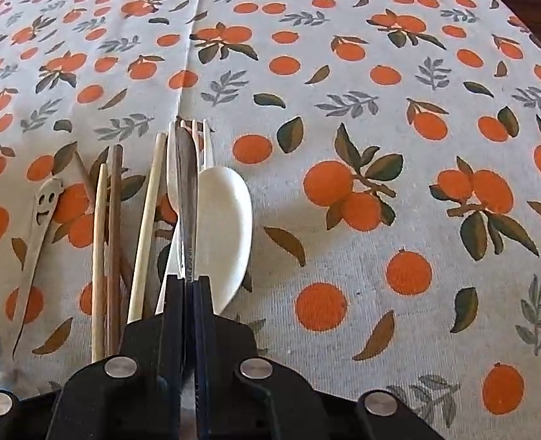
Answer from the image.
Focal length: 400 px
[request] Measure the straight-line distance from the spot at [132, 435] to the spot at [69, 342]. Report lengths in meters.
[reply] 0.109 m or so.
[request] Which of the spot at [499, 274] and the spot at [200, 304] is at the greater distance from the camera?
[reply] The spot at [499, 274] lies farther out.
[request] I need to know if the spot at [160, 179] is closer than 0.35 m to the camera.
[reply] yep
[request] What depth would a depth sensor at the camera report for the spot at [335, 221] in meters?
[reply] It's about 0.181 m away.
